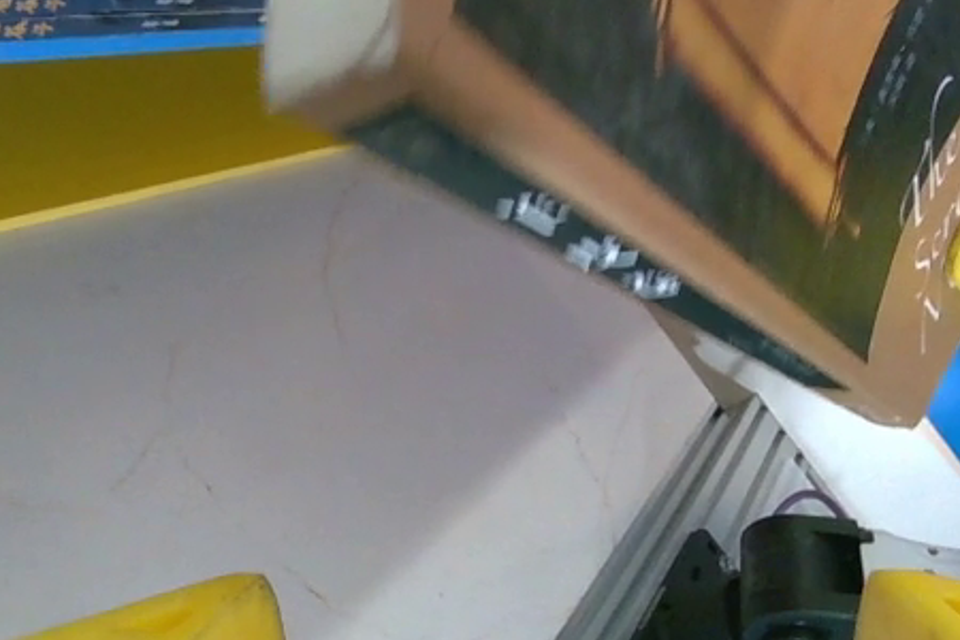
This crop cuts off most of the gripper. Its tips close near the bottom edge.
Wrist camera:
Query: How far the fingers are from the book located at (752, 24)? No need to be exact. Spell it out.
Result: Seventy-four millimetres.
